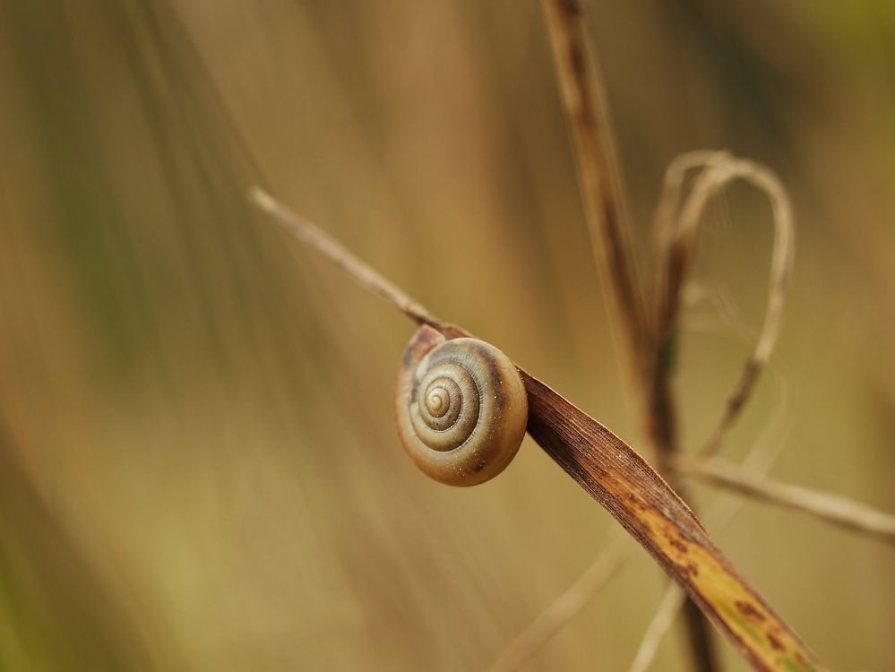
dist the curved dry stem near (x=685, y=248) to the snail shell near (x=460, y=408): 2.8 cm
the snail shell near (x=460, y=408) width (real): 1.0 cm
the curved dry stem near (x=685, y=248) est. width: 1.2 cm
